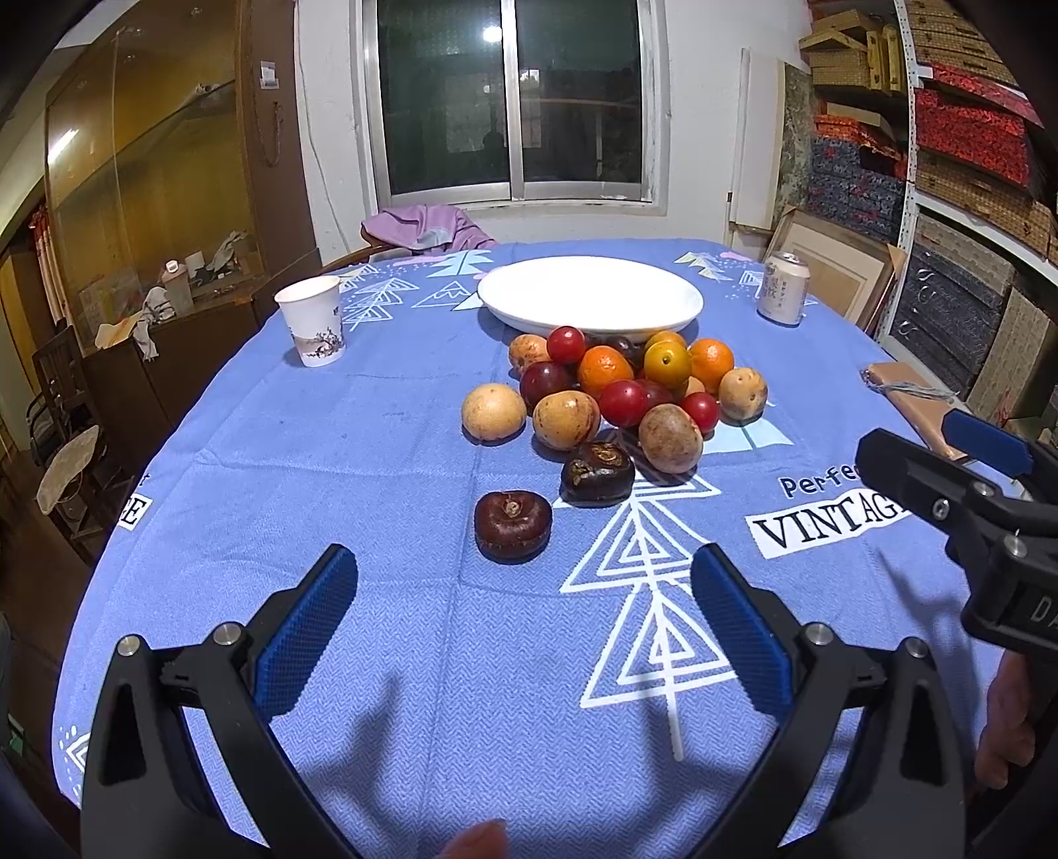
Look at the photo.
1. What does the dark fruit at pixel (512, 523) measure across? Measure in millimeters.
My estimate is 40 millimeters.
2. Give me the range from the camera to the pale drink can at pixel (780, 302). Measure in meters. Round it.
I'd estimate 0.43 meters.
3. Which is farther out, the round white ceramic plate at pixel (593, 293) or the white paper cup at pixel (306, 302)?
The round white ceramic plate, by depth.
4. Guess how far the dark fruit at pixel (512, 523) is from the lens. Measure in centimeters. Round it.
I'd say 21 centimeters.
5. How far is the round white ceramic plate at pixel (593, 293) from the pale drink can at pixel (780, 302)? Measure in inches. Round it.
Approximately 10 inches.
